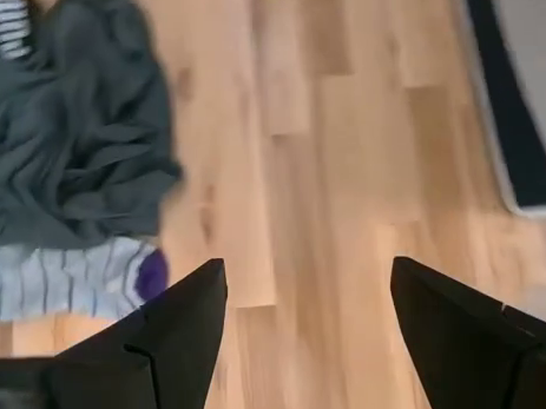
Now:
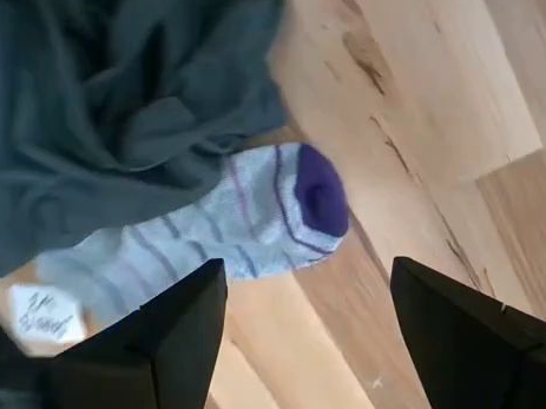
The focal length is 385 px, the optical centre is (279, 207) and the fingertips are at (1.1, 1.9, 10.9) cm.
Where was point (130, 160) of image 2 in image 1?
[65, 211]
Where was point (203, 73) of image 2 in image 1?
[123, 191]
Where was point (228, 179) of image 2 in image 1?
[107, 245]
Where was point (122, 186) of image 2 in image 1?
[52, 223]
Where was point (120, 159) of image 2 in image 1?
[59, 210]
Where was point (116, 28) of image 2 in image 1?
[96, 155]
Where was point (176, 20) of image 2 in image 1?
[125, 164]
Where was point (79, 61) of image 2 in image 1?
[68, 161]
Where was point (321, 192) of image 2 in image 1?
[154, 277]
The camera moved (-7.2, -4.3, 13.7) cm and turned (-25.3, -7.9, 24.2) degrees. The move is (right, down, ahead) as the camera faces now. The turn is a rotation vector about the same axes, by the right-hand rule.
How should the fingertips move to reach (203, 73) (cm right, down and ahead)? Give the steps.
In image 1: (123, 191)
Lens distortion: small
Without the rotation = (123, 191) rotated by (25.3, 7.9, -24.2) degrees = (142, 77)
Parallax in x = 142 - 203 = -61 px
Pixels from centre = 142 - 279 = -137 px
Depth = (focal length * move right - pixels from centre * move ahead) / parallax = (385 * (-7.2) - (-137) * 13.7) / (-61) = (-2772 - (-1876.9)) / (-61) = -895.1 / (-61) = 14.7 cm
Right of the camera = (x - centre x) * depth / focal length = (203 - 279) * 14.7 / 385 = -2.9 cm
Down from the camera = (y - centre y) * depth / focal length = (73 - 207) * 14.7 / 385 = -5.1 cm
Offset = (right, down, depth) - fingertips = (-2.9, -5.1, 14.7) - (1.1, 1.9, 10.9) = (-4.0, -7.0, 3.8) cm
Between the fingers? no
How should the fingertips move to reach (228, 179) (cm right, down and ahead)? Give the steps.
In image 1: (107, 245)
Lens distortion: small
Without the rotation = (107, 245) rotated by (25.3, 7.9, -24.2) degrees = (158, 133)
Parallax in x = 158 - 228 = -70 px
Pixels from centre = 158 - 279 = -121 px
Depth = (focal length * move right - pixels from centre * move ahead) / parallax = (385 * (-7.2) - (-121) * 13.7) / (-70) = (-2772 - (-1657.7)) / (-70) = -1114.3 / (-70) = 15.9 cm
Right of the camera = (x - centre x) * depth / focal length = (228 - 279) * 15.9 / 385 = -2.1 cm
Down from the camera = (y - centre y) * depth / focal length = (179 - 207) * 15.9 / 385 = -1.2 cm
Offset = (right, down, depth) - fingertips = (-2.1, -1.2, 15.9) - (1.1, 1.9, 10.9) = (-3.2, -3.1, 5.0) cm
Between the fingers? no
